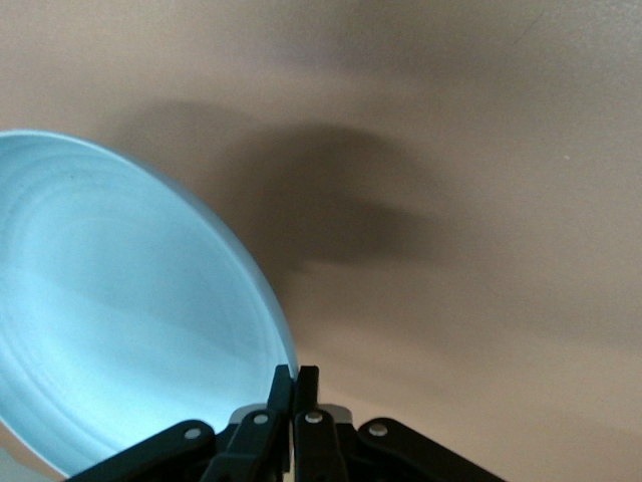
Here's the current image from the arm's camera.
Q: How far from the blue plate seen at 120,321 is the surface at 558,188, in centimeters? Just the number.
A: 22.7
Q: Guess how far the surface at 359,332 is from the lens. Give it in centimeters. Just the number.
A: 26.1
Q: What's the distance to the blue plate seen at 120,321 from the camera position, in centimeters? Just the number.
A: 20.7
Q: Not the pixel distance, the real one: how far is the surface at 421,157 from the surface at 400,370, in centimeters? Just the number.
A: 15.0
